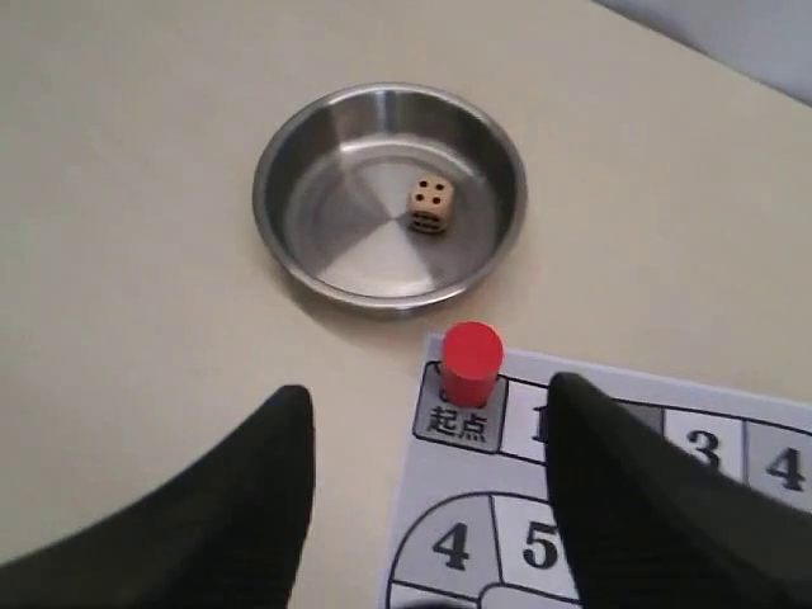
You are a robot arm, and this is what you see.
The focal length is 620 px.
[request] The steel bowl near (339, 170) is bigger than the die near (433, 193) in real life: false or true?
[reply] True
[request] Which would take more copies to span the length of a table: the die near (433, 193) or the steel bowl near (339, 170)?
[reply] The die
